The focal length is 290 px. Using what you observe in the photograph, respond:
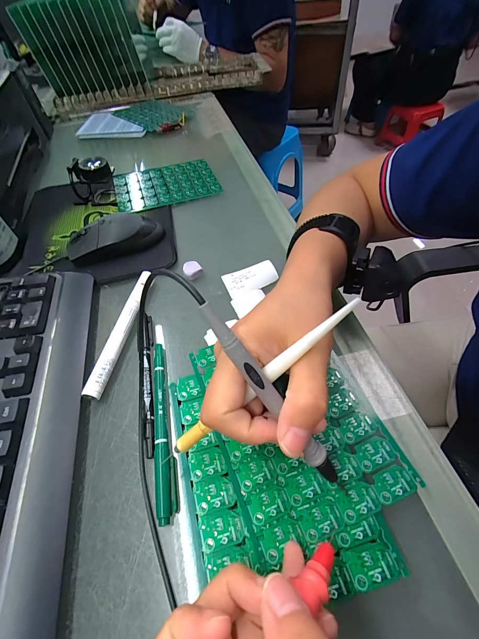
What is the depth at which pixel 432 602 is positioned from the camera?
168 mm

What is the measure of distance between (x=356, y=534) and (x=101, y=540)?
0.163 meters

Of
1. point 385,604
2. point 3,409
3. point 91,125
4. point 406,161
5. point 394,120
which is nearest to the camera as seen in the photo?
point 385,604

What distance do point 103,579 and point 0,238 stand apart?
1.181 feet

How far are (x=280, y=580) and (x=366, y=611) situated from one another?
0.308ft

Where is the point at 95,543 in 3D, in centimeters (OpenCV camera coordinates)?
(-9.5, 14.7, 19.3)

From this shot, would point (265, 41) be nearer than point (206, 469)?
No

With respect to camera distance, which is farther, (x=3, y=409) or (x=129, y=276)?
(x=129, y=276)

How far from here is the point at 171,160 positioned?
1.979ft

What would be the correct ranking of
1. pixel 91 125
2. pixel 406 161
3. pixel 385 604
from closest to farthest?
pixel 385 604 < pixel 406 161 < pixel 91 125

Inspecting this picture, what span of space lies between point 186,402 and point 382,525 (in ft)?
0.491

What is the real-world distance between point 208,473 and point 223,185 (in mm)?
392

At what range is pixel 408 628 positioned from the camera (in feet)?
0.535

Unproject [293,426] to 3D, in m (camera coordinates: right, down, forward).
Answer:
(0.027, 0.054, 0.148)

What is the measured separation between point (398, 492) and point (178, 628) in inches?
5.56

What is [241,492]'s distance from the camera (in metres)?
0.191

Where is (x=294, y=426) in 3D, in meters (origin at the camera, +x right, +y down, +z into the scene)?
(0.027, 0.054, 0.148)

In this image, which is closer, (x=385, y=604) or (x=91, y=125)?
(x=385, y=604)

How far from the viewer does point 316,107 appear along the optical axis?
6.063ft

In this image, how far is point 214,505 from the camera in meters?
0.188

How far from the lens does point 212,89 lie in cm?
69.9

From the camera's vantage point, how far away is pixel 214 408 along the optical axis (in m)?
0.151

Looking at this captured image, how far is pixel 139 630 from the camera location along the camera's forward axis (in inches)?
6.57
